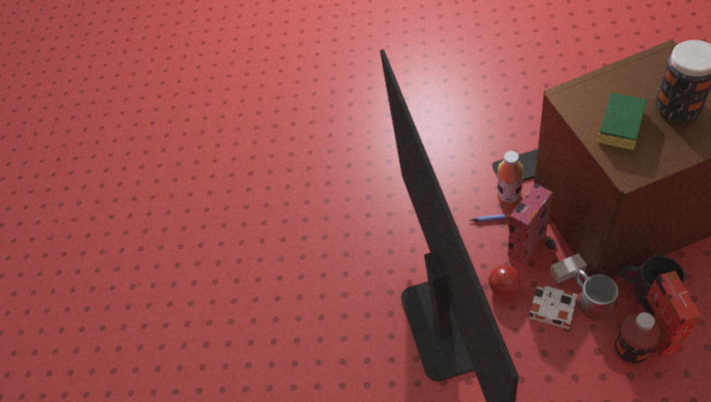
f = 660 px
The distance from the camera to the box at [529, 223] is 1.3 m.
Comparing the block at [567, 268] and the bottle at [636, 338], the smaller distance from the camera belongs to the bottle.
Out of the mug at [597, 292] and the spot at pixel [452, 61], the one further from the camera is the spot at pixel [452, 61].
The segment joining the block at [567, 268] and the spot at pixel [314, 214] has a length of 0.6 m.
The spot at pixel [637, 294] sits 1.4 m from the camera.
